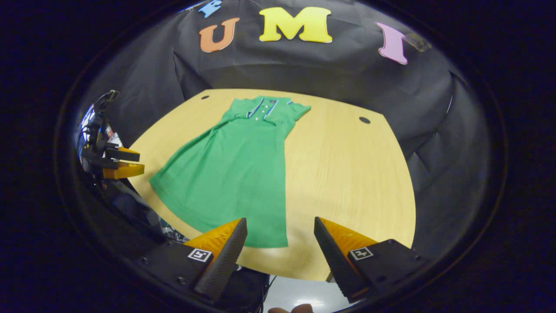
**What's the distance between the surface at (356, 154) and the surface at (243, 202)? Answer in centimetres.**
I get 31.6 centimeters.

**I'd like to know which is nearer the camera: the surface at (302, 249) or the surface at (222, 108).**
the surface at (302, 249)

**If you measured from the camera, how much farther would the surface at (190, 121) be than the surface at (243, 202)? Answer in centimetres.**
Approximately 22.4 centimeters.

